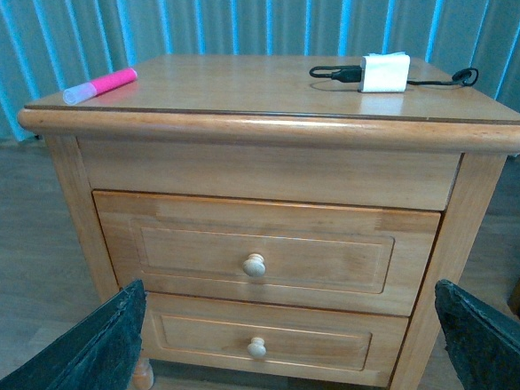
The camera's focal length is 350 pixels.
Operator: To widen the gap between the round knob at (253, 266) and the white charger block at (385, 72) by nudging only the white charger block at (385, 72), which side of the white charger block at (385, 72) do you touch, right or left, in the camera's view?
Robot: left
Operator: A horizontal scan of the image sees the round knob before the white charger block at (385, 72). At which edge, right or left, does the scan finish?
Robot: right
